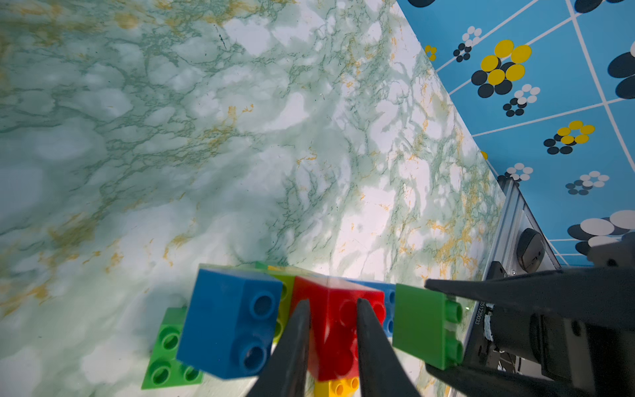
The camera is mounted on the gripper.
### Need to move the gripper toward the small green brick @ [424, 308] — which way sideways should it go?
A: right
B: left
A: right

### The small green brick @ [424, 308] is the target. Which way does the blue brick @ [232, 313] have to move in the image to reach it, right or left?
A: left
B: right
B: right

